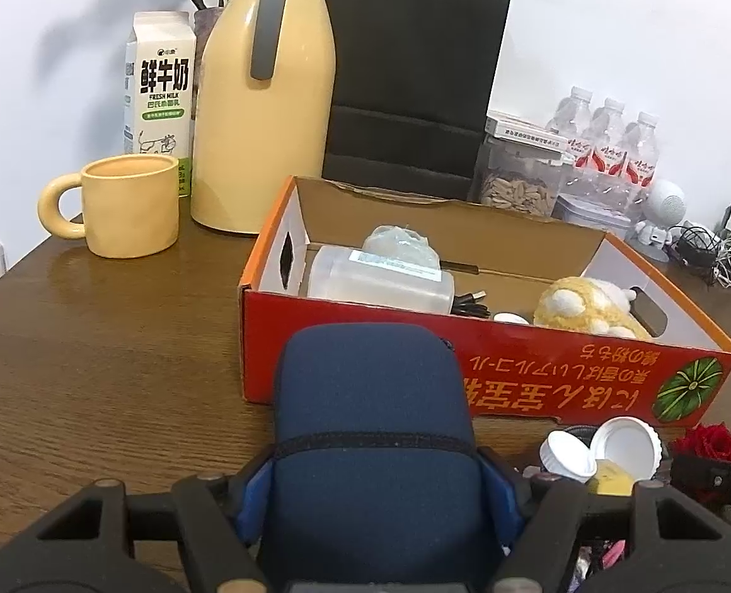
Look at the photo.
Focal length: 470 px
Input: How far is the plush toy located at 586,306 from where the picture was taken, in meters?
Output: 0.312 meters
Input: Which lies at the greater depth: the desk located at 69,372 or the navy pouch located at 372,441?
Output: the desk
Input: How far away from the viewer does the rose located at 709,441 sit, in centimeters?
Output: 22.2 centimeters
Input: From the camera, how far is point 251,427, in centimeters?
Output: 23.5 centimeters
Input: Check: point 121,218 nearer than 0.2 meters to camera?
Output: no
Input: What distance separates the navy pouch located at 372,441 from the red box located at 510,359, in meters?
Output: 0.134 meters
